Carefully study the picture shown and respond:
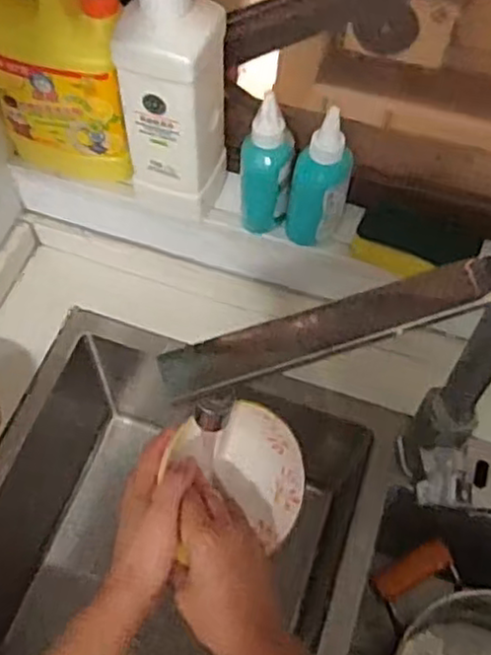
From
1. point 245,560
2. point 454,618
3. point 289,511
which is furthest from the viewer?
point 454,618

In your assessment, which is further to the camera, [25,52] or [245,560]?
[25,52]

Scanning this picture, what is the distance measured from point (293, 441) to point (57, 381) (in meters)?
0.322

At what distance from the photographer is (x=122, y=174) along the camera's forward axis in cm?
73.0

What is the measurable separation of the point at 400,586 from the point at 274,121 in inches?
18.83

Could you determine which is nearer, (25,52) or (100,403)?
(25,52)

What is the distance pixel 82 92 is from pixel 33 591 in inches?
23.29

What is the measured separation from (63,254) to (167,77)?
368mm

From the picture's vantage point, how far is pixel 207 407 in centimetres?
42.0

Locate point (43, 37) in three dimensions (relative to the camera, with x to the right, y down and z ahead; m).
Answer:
(-0.182, -0.260, 0.599)

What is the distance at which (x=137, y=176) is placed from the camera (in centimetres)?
68.5

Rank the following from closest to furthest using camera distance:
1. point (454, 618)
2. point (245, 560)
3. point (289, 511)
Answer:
point (245, 560) → point (289, 511) → point (454, 618)

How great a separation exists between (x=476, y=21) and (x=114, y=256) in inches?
22.42

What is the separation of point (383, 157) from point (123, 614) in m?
0.604

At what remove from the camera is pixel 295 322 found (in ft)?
1.339

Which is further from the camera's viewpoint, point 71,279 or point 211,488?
point 71,279

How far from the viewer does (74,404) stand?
2.702ft

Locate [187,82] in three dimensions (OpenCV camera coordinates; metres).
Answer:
(-0.048, -0.199, 0.551)

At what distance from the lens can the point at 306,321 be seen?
409mm

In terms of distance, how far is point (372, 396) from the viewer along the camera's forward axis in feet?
2.429

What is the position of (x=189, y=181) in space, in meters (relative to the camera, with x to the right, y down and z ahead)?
(-0.056, -0.141, 0.661)

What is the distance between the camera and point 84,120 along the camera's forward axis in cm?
66.4

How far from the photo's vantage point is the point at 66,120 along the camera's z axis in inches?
26.26
